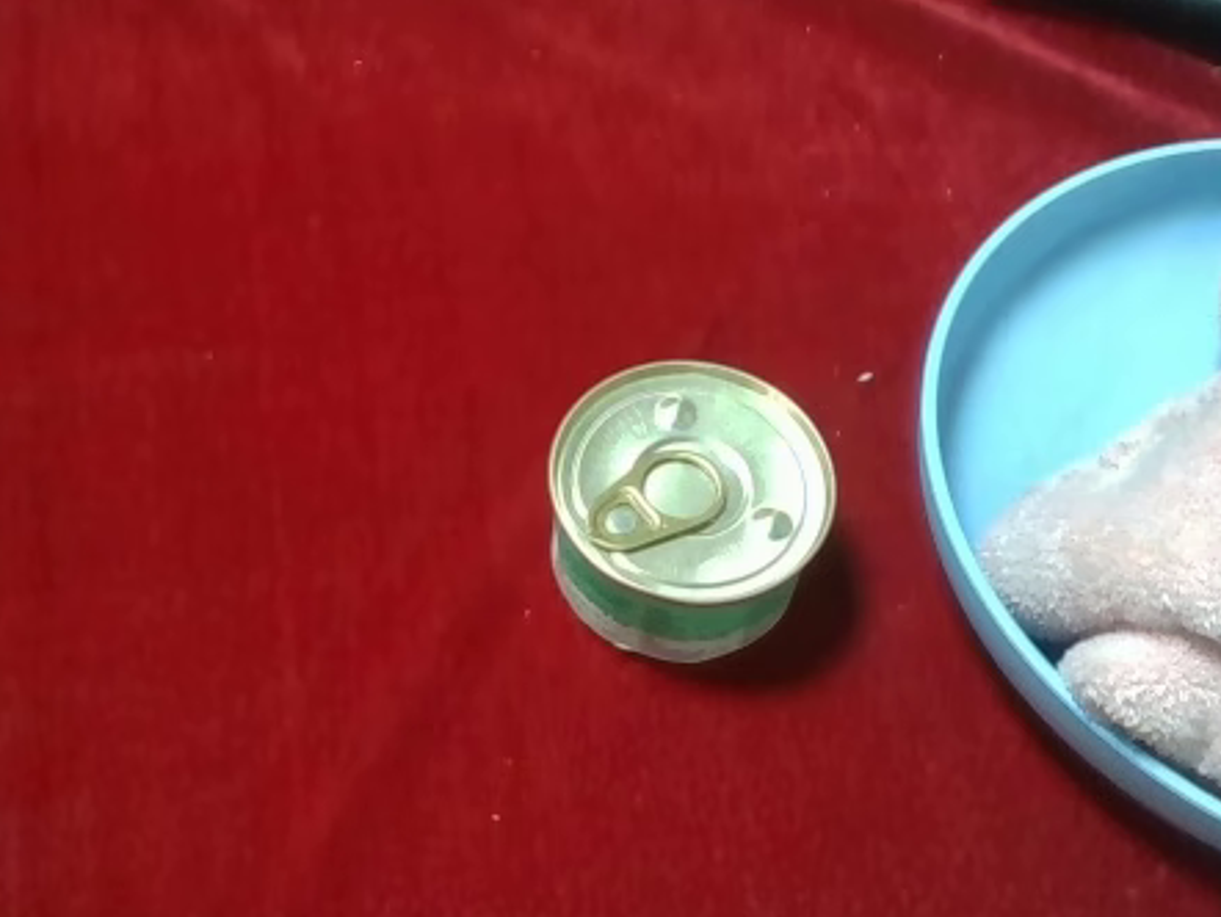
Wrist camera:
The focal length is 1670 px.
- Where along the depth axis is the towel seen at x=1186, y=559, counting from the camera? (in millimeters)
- Approx. 369 mm.
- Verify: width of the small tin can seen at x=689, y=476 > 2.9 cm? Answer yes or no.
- Yes.
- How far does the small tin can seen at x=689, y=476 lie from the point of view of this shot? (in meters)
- Approx. 0.395 m.
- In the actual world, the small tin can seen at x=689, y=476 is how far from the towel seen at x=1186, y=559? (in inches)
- Approx. 4.3 in.
